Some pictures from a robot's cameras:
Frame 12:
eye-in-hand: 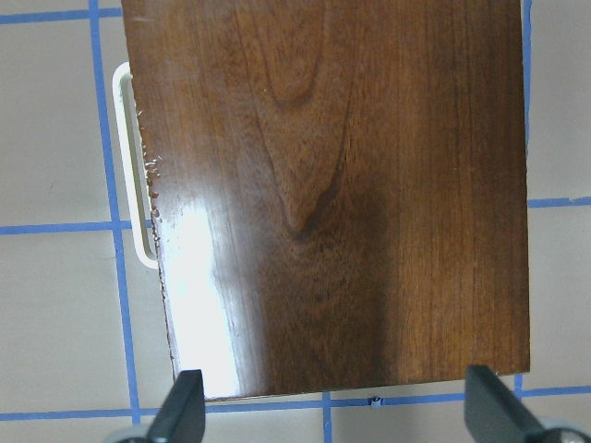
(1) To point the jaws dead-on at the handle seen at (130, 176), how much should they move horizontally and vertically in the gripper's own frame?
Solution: Left by 15.0 centimeters / up by 7.4 centimeters.
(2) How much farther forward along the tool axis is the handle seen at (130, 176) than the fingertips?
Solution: 19.7 centimeters.
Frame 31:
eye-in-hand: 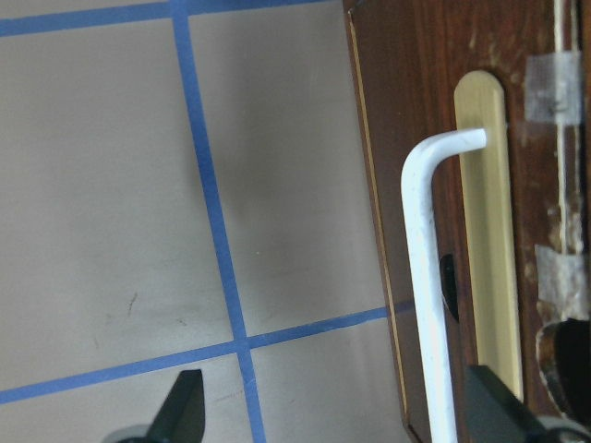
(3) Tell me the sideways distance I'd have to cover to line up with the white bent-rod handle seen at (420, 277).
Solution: Right by 3.7 centimeters.
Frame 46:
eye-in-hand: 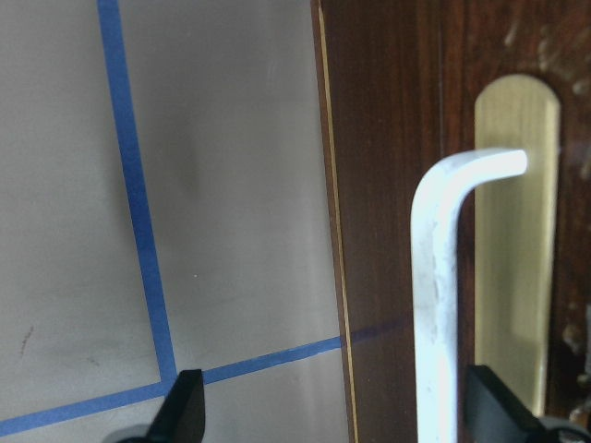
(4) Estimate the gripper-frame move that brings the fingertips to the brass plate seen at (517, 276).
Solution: Right by 5.6 centimeters / up by 4.4 centimeters / back by 2.3 centimeters.
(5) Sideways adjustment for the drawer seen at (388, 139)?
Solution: Right by 2.9 centimeters.
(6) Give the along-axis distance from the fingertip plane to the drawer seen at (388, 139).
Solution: 4.9 centimeters.
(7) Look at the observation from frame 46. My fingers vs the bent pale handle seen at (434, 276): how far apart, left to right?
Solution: Right by 2.7 centimeters.
